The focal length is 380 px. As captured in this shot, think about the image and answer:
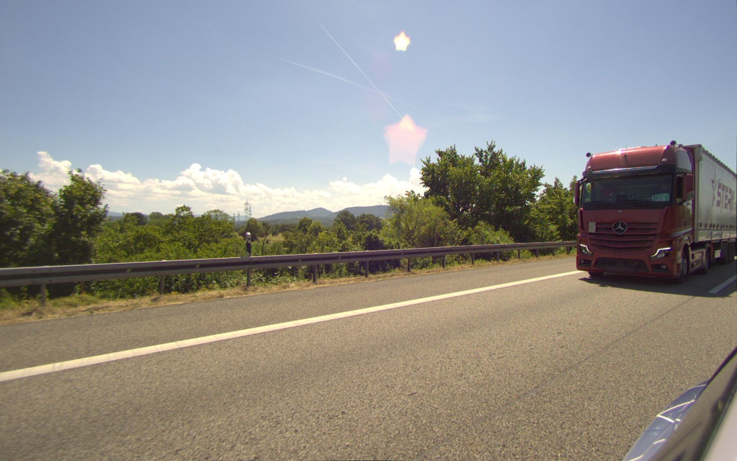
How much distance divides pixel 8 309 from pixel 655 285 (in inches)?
595

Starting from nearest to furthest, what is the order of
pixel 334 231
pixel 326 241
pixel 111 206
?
1. pixel 111 206
2. pixel 326 241
3. pixel 334 231

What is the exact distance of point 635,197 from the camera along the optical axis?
35.2 ft

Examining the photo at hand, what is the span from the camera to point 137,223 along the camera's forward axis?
13.6 metres

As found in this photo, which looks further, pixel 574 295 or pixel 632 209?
pixel 632 209

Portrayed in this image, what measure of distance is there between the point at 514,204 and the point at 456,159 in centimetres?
591

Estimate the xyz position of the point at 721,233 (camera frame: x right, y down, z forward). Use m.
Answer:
(13.23, 0.27, 14.11)

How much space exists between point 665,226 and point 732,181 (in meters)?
9.33

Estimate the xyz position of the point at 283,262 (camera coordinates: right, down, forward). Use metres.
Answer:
(-2.08, 0.90, 9.89)

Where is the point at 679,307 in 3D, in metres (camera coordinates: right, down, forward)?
(5.97, 1.47, 7.19)

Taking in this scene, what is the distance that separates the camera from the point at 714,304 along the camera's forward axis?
7.50 metres

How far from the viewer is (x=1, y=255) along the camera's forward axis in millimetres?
9428

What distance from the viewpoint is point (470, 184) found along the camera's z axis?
26.2m

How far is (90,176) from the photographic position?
11.5m

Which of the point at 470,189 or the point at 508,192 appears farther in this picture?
the point at 508,192

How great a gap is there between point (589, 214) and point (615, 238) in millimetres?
968

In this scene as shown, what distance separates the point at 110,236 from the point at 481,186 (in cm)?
2174

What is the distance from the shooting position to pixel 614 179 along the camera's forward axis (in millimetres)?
12824

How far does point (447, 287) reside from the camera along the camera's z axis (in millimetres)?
9421

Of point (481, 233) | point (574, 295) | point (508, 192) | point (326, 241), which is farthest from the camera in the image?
point (508, 192)

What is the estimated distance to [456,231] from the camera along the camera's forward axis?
77.7 feet

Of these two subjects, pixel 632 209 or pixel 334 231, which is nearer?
pixel 632 209

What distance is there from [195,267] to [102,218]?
16.3 feet
